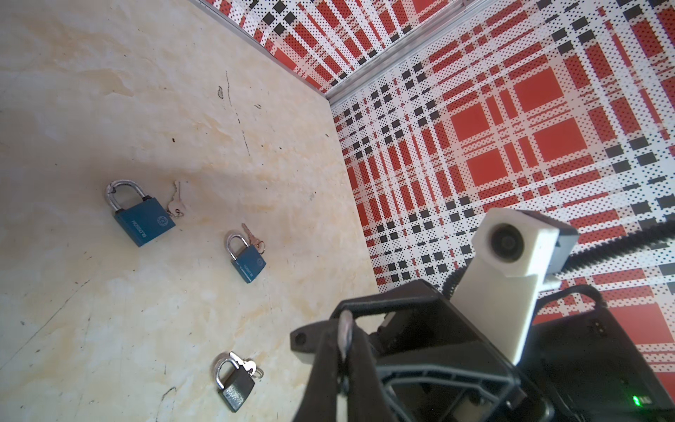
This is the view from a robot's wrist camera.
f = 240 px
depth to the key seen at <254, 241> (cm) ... 35
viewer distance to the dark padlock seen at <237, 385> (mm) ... 263
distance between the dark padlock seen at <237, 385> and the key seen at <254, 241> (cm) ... 16
